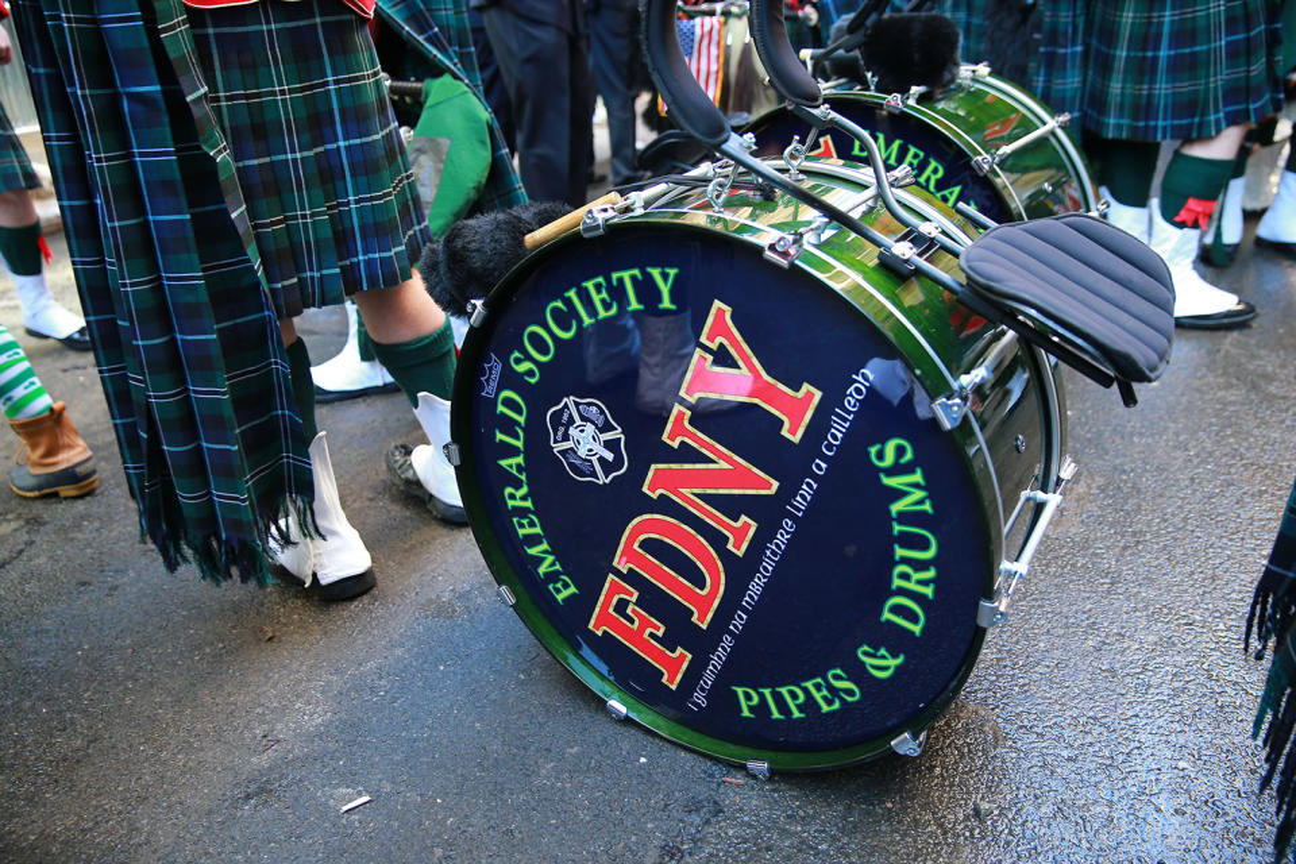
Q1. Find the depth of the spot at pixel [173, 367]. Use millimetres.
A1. It's roughly 1488 mm from the lens.

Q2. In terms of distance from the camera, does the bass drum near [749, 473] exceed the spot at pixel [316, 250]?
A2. No.

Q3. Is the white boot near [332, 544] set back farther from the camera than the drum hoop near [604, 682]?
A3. Yes.

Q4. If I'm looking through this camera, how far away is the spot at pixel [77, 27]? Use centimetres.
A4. Approximately 133.3 cm.

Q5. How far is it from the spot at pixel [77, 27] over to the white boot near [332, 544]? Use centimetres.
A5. Close to 77.0 cm.

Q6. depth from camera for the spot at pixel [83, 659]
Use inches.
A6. It's about 67.6 in away.

